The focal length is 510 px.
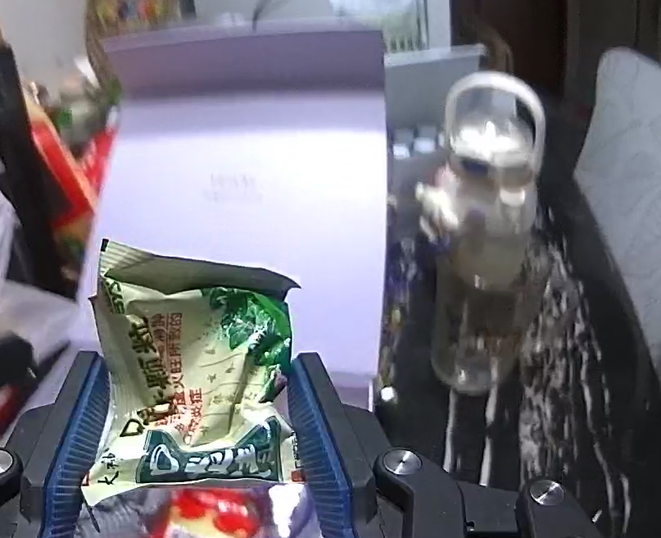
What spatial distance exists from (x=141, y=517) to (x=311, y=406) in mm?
222

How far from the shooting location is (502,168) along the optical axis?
405 millimetres

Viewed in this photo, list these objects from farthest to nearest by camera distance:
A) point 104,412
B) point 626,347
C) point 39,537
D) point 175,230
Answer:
1. point 626,347
2. point 175,230
3. point 104,412
4. point 39,537

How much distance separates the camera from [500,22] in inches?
127.61

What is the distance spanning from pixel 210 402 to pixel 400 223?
46.0 cm

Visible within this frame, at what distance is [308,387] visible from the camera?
10.4 cm

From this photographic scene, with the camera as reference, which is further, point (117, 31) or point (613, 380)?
point (117, 31)

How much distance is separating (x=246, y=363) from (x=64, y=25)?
2.509 feet

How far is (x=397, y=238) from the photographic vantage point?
22.09 inches

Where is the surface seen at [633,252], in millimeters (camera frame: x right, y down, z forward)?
(380, -12, 542)

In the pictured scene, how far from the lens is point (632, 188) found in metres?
0.58

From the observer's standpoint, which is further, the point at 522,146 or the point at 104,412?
the point at 522,146

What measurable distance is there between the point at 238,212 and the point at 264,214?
0.02m

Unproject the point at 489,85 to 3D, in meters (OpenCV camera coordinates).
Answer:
(0.146, -0.152, 0.406)

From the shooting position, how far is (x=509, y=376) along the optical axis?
0.40m

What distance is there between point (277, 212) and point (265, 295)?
0.24 meters

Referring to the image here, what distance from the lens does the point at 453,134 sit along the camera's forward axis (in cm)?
43.4

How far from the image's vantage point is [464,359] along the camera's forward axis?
0.37 metres

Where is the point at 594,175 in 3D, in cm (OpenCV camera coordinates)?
(41.2, -12.7, 68.9)

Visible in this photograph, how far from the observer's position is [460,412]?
374 millimetres

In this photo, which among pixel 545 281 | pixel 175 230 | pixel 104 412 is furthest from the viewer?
pixel 175 230

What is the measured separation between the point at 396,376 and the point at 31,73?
630mm

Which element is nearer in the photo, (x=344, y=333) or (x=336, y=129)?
(x=344, y=333)
